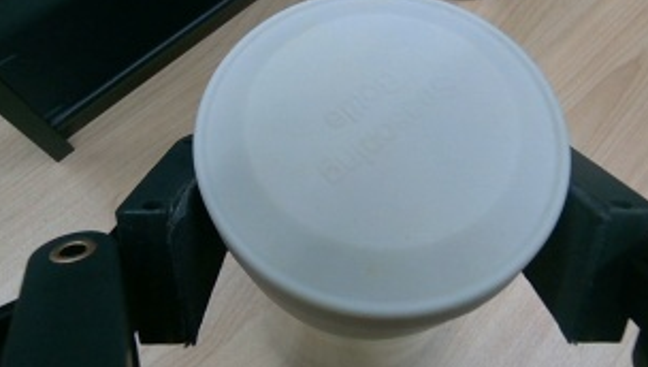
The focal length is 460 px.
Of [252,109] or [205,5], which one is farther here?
[205,5]

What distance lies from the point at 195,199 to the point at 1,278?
0.193 metres

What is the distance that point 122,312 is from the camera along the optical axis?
0.201 feet

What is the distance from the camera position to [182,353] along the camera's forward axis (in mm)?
207

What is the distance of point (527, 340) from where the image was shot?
0.210 meters

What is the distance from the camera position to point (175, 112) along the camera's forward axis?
0.262m

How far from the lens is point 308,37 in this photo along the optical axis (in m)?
0.091

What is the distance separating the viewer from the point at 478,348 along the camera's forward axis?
0.209 m

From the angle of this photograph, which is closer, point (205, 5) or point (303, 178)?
point (303, 178)

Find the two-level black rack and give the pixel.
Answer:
(37,20)

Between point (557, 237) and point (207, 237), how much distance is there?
67 mm

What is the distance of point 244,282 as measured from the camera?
221 mm

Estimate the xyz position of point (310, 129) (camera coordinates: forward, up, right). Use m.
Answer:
(0.083, 0.010, -0.002)

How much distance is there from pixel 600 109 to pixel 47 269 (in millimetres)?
277

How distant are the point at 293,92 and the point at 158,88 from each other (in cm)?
20.8

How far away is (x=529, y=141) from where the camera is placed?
8.2cm

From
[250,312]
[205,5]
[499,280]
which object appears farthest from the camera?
[205,5]

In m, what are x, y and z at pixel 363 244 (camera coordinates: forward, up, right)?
(0.075, -0.010, 0.006)

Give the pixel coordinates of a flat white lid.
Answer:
(378, 152)
